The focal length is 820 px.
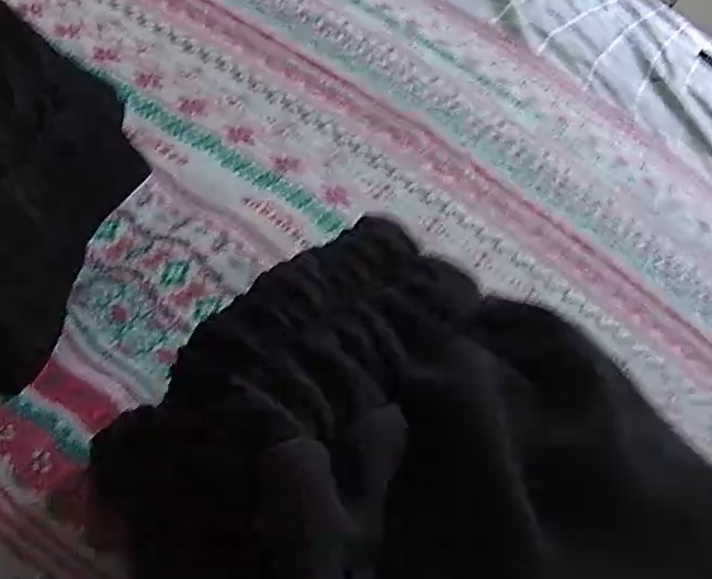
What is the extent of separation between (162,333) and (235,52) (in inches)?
9.35

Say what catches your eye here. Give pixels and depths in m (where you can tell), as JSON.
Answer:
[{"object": "bunched elastic waistband", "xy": [349, 307]}, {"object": "patterned bedspread", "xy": [568, 166], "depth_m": 0.552}]

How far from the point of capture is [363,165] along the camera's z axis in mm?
413

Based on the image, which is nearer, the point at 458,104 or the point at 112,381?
the point at 112,381

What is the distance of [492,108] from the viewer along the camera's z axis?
56.5 centimetres

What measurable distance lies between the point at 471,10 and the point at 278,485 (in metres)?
0.691

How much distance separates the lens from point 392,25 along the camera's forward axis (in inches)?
23.83

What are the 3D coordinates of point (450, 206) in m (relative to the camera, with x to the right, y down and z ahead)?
(0.049, -0.043, 0.422)

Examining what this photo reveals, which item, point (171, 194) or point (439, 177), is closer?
point (171, 194)

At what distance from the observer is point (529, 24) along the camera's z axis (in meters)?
0.816

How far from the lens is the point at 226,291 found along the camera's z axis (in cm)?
29.7

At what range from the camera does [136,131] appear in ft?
1.143

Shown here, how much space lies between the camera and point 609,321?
41.0cm

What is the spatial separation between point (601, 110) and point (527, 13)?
21.0 cm

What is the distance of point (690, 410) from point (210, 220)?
9.89 inches

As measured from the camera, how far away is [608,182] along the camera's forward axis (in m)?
0.565

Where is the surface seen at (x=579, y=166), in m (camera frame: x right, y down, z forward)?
(0.158, -0.089, 0.563)

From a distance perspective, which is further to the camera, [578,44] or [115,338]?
[578,44]
